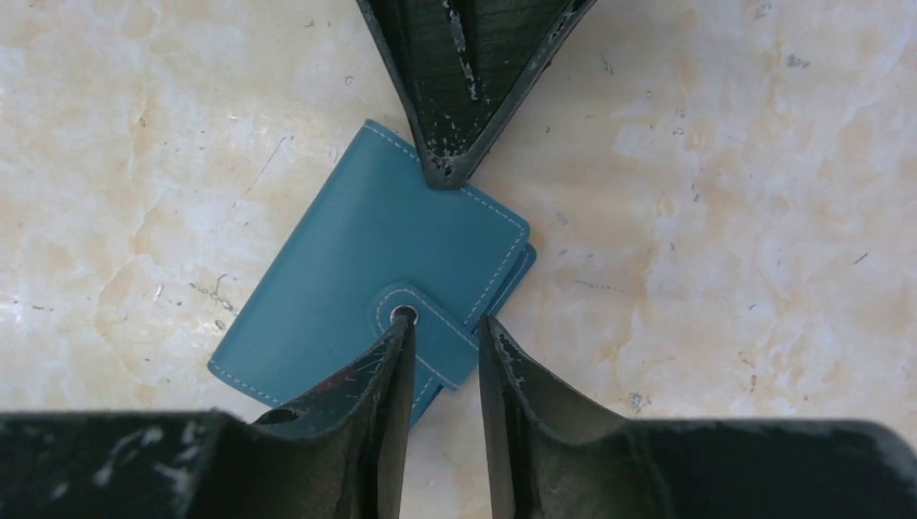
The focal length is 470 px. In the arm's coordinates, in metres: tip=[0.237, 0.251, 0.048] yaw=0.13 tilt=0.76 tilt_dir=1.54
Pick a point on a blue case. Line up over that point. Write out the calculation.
Blue case: pixel (396, 243)
Where the gripper would land: (440, 314)
Offset right in the image: about -0.015 m
Offset up in the image: about 0.024 m
Image right, in the arm's axes = (cos(yaw), sin(yaw)) = (cos(0.13), sin(0.13)) = (0.992, 0.130)
Image up, in the arm's axes = (-sin(yaw), cos(yaw)) = (-0.130, 0.992)
Move = offset right * image right + offset up * image up = -0.015 * (0.992, 0.130) + 0.024 * (-0.130, 0.992) = (-0.018, 0.022) m
Target = tip + move = (0.237, 0.251) + (-0.018, 0.022) = (0.219, 0.273) m
Length of the move = sqrt((-0.018)^2 + 0.022^2) = 0.028 m
Lined up before the move (within 0.02 m)? 0.028 >= 0.02, so no
